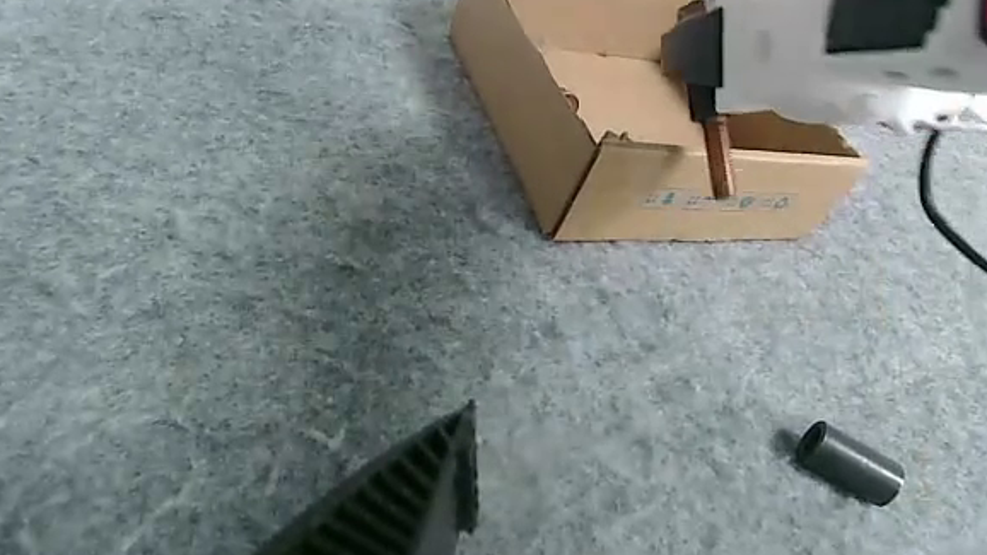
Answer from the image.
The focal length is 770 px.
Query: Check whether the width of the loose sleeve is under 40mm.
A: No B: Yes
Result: B
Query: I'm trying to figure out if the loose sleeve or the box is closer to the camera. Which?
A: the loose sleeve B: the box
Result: A
